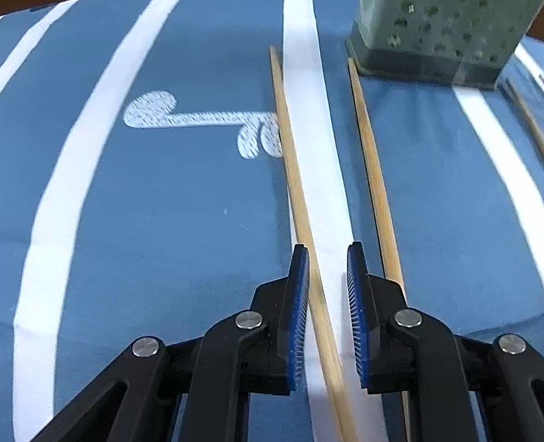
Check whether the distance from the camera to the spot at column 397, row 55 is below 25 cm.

Yes

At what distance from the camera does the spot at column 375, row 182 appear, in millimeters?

That's 161 mm.

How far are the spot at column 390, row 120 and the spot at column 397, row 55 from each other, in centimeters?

Roughly 5.2 cm.

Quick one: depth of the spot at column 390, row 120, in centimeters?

Roughly 19.1 cm from the viewpoint.

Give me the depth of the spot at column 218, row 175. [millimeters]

Its depth is about 165 mm.

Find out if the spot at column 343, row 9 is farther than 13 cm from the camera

Yes

